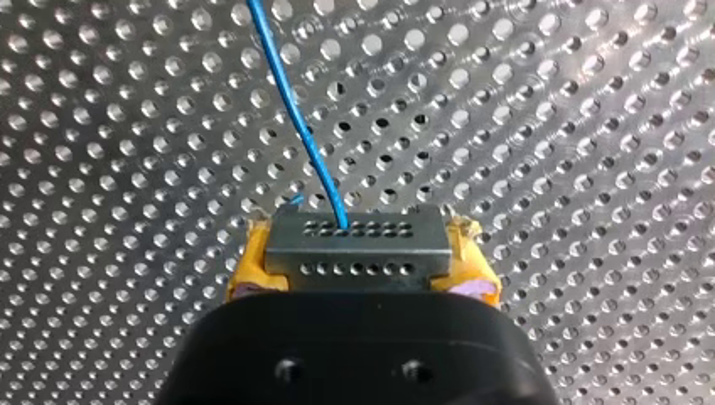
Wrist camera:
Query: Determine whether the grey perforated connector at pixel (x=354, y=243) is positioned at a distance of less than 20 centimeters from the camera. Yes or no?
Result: yes
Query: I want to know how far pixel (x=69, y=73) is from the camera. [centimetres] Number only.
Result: 26.6
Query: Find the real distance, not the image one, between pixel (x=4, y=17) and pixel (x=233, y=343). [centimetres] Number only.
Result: 26.4
